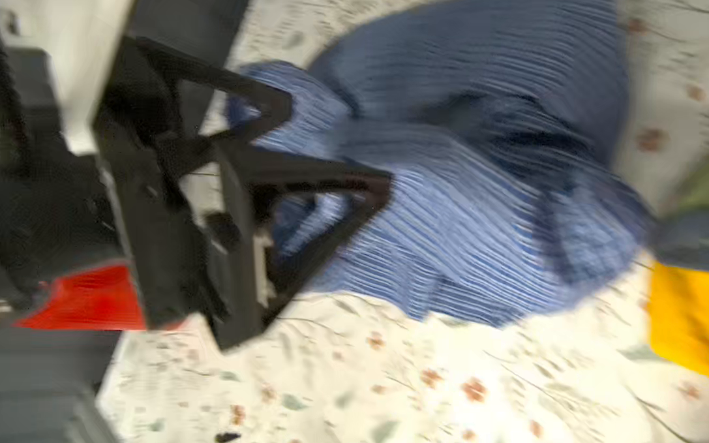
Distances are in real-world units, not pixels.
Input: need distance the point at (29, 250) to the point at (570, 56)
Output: 26.9 cm
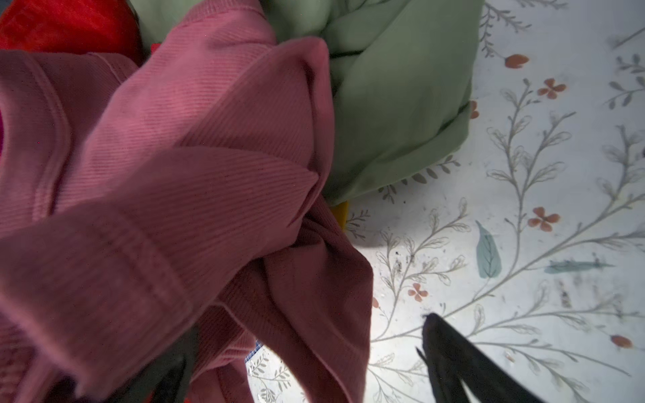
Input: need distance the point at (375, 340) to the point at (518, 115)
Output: 17.8 cm
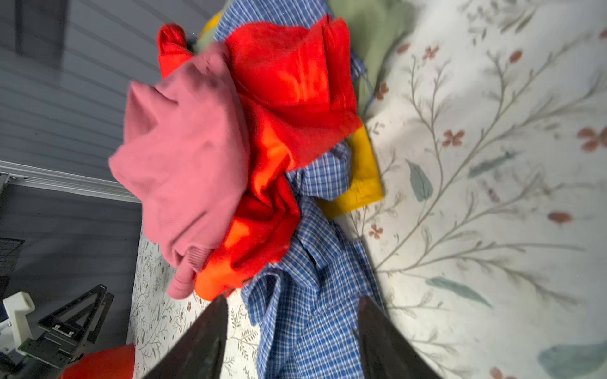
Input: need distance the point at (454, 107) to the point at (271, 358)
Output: 23.7 cm
